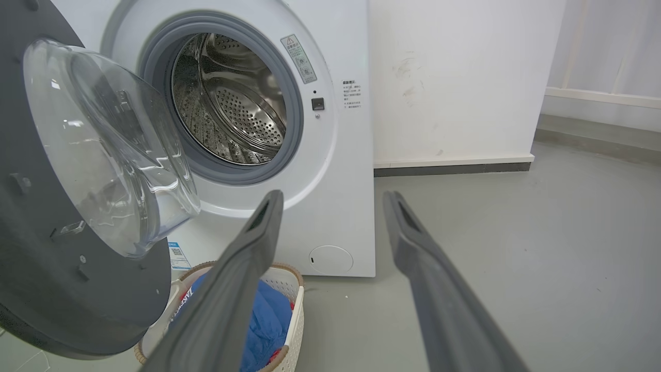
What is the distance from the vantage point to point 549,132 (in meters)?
1.290

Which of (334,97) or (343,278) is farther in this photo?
(343,278)

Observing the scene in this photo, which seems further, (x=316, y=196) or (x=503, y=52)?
(x=503, y=52)

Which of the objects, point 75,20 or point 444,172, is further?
point 444,172

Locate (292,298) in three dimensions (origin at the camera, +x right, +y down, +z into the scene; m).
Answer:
(-0.086, 0.276, 0.606)

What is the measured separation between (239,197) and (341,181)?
25.3cm

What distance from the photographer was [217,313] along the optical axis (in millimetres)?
65

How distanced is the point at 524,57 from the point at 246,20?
0.957m

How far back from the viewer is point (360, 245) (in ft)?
2.029

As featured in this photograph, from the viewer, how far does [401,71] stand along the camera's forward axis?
0.954 meters

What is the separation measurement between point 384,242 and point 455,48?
71.9 centimetres

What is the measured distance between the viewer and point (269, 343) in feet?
1.661

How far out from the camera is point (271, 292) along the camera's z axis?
1.921ft

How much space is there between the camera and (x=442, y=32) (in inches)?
34.36

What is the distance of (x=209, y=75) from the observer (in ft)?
2.809

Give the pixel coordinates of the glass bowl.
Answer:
(104, 150)

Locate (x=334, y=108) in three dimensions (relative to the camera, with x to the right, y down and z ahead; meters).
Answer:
(0.012, -0.136, 0.468)

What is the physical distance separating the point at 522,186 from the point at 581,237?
30.2 centimetres
